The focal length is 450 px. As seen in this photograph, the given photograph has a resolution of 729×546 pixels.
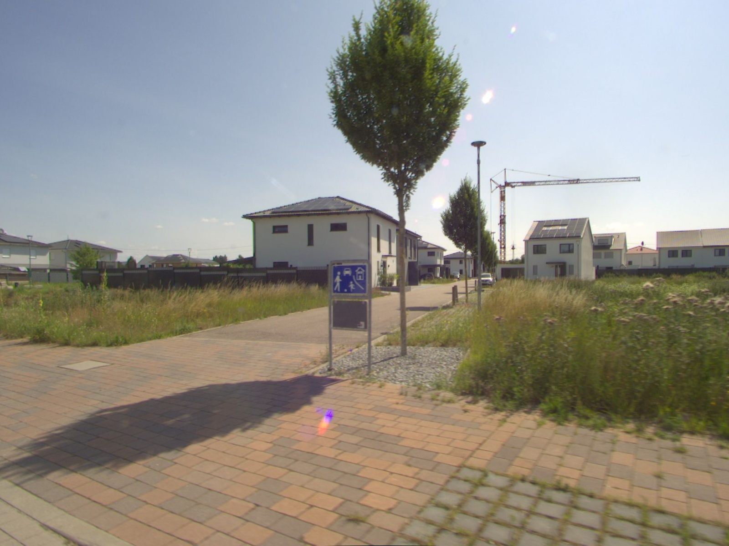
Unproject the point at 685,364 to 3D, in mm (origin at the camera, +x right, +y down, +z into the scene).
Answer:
(3232, 886, 4378)

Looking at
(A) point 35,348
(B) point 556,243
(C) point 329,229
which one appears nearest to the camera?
(A) point 35,348

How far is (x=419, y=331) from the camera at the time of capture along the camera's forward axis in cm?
1113

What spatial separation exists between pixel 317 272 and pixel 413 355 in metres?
26.6

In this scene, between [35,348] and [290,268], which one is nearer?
[35,348]

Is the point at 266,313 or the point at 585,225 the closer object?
the point at 266,313

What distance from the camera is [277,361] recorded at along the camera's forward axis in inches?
298

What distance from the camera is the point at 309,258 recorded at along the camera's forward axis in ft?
124

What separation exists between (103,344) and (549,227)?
218 ft

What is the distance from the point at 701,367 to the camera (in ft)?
14.2

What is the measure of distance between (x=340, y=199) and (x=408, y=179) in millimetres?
33961

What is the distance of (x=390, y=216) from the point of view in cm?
4120

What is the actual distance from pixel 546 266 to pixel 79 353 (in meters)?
62.5

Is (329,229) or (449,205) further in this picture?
(329,229)

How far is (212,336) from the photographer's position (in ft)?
35.4

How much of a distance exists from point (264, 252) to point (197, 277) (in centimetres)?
573

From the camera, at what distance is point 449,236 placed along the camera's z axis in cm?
2207

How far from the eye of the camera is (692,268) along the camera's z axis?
256 feet

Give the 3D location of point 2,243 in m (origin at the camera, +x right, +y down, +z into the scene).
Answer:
(-51.35, -4.06, 65.34)

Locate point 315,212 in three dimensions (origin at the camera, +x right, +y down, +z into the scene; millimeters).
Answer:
(-4060, -4785, 37142)

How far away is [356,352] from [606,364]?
472 cm

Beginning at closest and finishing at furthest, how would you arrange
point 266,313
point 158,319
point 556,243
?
point 158,319 < point 266,313 < point 556,243

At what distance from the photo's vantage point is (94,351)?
8947mm
